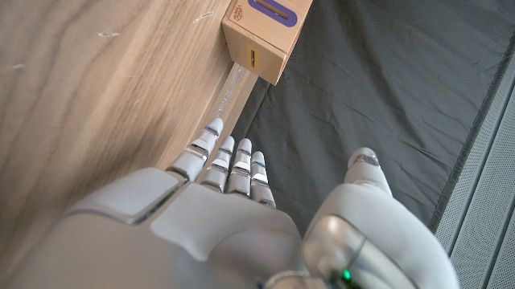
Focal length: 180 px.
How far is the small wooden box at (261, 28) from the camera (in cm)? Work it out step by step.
Actual size ≈ 9.3 cm
Edge pixels: (225, 12), (294, 43)
Size in pixels = √((294 − 225)² + (43 − 12)²) = 76 px
Depth = focal length × actual size ÷ size in pixels = 180 × 9.3 ÷ 76 = 22.0 cm
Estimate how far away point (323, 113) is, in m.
0.675
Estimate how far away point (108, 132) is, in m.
0.138
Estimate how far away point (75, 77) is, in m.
0.100
